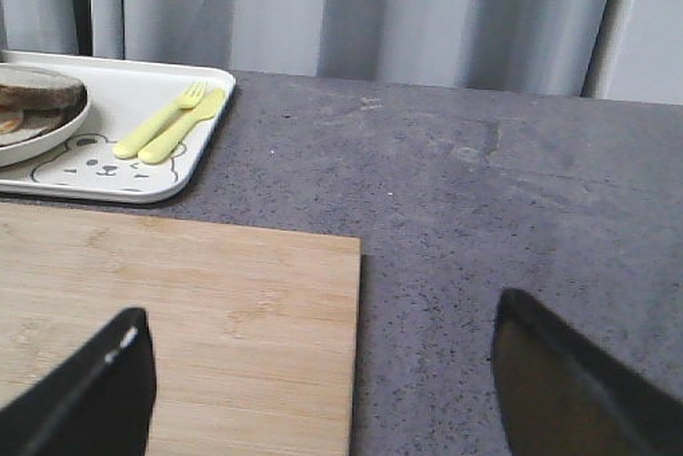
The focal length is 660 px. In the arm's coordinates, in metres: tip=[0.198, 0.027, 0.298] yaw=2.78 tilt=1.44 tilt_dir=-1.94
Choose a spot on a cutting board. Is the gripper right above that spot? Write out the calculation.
Cutting board: at (249, 306)
Going straight down, the gripper lands: below the image
Offset right in the image ≈ -0.040 m
Offset up in the image ≈ 0.213 m
Image right, in the arm's axes = (cos(yaw), sin(yaw)) = (cos(2.78), sin(2.78)) = (-0.935, 0.354)
Image up, in the arm's axes = (-sin(yaw), cos(yaw)) = (-0.354, -0.935)
Move = offset right * image right + offset up * image up = -0.040 * (-0.935, 0.354) + 0.213 * (-0.354, -0.935) = (-0.038, -0.213) m
New position = tip + move = (0.198, 0.027) + (-0.038, -0.213) = (0.160, -0.186) m
Length of the move = sqrt((-0.038)^2 + (-0.213)^2) = 0.216 m
Lined up (within 0.02 m)? 0.216 >= 0.02, so no
